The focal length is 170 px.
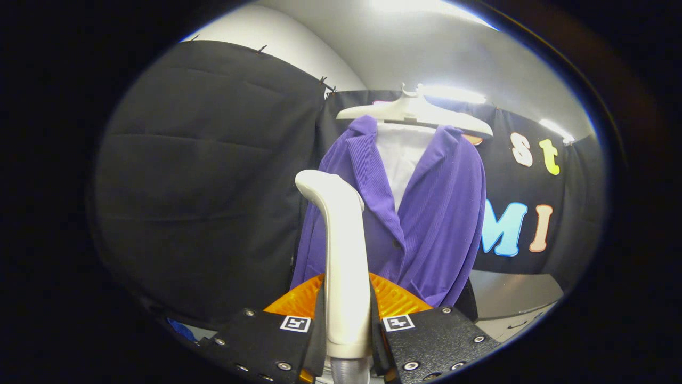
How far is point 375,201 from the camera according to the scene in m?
0.31

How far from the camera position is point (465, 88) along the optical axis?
1858 millimetres

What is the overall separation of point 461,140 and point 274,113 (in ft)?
2.92

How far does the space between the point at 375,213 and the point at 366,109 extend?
1.061 ft

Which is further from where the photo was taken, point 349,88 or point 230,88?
point 349,88

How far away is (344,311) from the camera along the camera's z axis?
0.09 meters

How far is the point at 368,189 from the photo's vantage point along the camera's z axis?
31.7 centimetres

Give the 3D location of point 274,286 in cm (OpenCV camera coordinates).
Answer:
(-41.1, 56.9, 81.0)

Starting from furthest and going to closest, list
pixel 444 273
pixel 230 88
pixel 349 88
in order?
1. pixel 349 88
2. pixel 230 88
3. pixel 444 273

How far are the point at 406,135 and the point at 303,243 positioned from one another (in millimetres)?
361

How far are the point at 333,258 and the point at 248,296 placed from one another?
3.052ft

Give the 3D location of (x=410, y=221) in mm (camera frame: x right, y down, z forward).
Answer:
(115, 47, 299)

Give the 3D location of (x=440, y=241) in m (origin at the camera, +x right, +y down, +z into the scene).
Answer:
(0.173, 0.089, 0.280)

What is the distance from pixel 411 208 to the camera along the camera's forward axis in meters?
0.30

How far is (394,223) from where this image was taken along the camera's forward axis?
288 mm

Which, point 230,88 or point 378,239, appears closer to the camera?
point 378,239

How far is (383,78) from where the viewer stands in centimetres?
243.3

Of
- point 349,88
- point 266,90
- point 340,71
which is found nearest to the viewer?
point 266,90

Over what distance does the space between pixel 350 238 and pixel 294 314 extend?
74 mm

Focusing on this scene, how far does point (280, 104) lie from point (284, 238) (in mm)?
865

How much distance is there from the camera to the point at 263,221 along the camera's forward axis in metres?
0.79

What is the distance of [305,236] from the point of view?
38.7cm

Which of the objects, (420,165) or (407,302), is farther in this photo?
(420,165)
